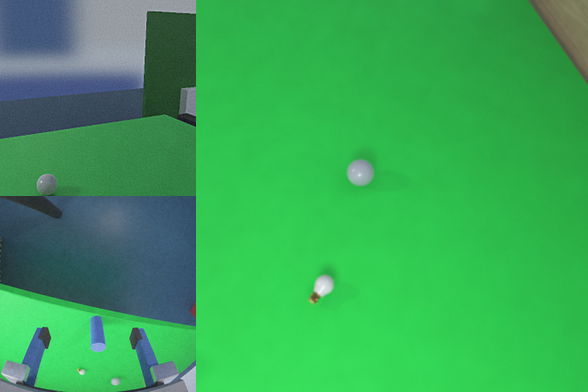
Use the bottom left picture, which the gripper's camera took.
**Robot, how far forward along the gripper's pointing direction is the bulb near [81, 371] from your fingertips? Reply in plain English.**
The along-axis distance from the fingertips to the bulb near [81, 371] works out to 11.3 centimetres.

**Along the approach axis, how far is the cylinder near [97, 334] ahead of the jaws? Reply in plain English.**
For the fingertips to be even with the cylinder near [97, 334], the arm must advance 7.4 centimetres.

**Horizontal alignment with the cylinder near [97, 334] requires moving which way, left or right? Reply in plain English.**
Relative to the gripper, the cylinder near [97, 334] is on the right.

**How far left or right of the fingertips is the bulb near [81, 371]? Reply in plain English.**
With respect to the gripper tips, the lateral displacement of the bulb near [81, 371] is 3.7 centimetres left.

